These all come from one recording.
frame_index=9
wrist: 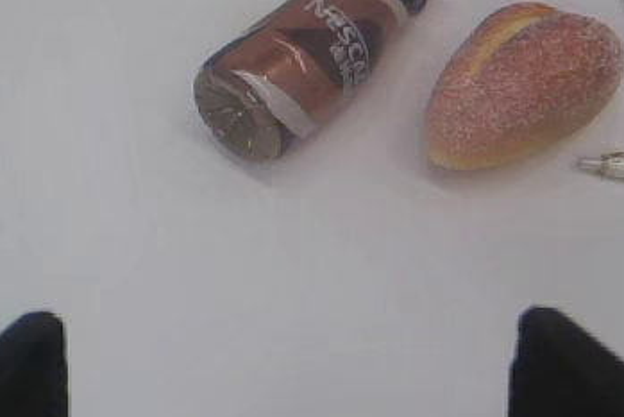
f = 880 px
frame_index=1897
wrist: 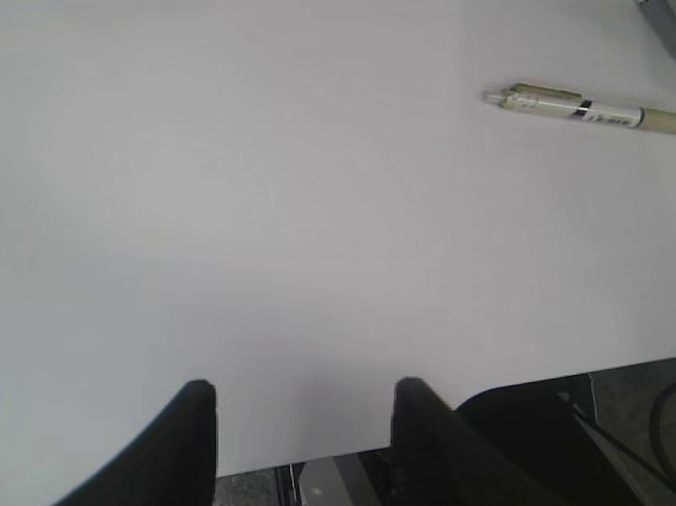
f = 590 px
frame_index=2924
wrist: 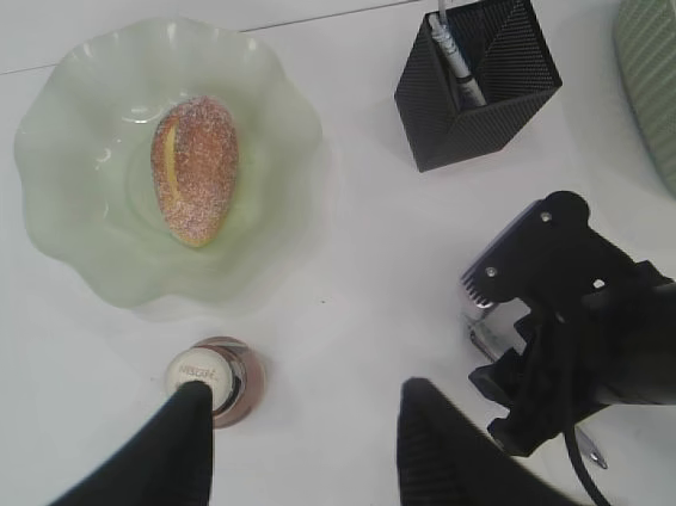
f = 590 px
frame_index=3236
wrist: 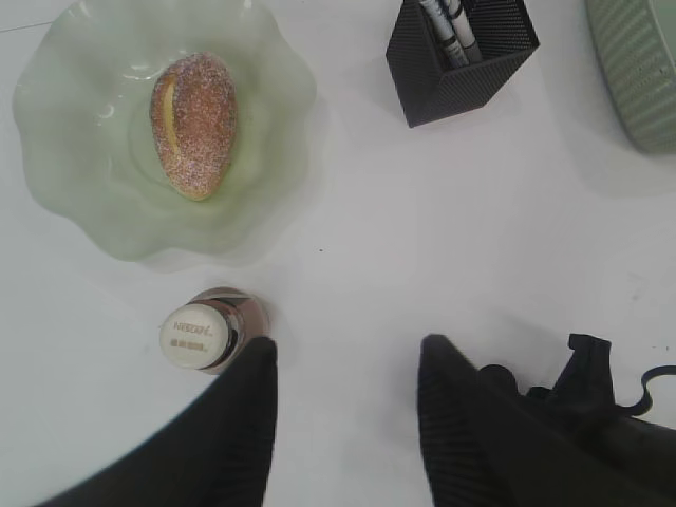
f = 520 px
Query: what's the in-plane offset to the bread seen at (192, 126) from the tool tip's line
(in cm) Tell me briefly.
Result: Roughly 10.9cm to the left and 1.2cm up.
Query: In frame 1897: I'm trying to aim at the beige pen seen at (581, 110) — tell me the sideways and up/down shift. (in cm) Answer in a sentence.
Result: You'd go 16.4cm to the right and 3.4cm up.
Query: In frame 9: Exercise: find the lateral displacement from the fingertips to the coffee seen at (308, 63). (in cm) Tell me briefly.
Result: Just about 1.2cm to the right.
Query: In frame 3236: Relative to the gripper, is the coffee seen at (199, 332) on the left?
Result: yes
